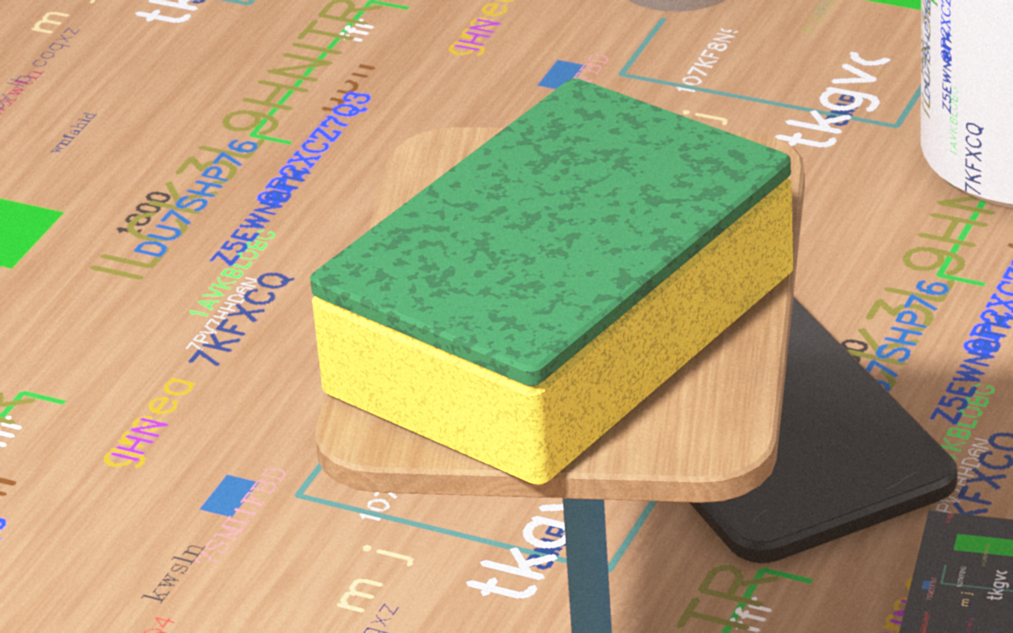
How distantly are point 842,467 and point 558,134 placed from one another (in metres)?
0.24

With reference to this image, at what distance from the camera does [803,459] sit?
113.7 cm

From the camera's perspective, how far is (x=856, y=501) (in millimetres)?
1119

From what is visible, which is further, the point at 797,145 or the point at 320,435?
the point at 797,145

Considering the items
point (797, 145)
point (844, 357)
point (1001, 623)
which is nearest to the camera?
point (1001, 623)

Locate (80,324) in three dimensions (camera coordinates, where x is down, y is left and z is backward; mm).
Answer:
(3, 143, -1233)

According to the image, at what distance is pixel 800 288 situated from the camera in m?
1.22

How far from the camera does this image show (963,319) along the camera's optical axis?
1204 millimetres

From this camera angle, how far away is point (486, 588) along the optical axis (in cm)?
110.9

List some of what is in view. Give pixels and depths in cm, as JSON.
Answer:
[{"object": "sponge", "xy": [554, 278], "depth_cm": 88.5}]

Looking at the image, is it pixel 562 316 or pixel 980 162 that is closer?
pixel 562 316

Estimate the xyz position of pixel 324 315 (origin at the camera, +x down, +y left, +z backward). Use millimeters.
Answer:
(0, 44, -895)

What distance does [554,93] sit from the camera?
951 mm

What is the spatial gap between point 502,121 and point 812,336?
0.18 meters

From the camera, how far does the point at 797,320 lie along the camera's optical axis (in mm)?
1195

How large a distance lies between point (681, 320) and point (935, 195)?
0.38 m

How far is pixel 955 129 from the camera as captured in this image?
4.077 feet

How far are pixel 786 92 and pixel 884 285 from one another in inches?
4.88
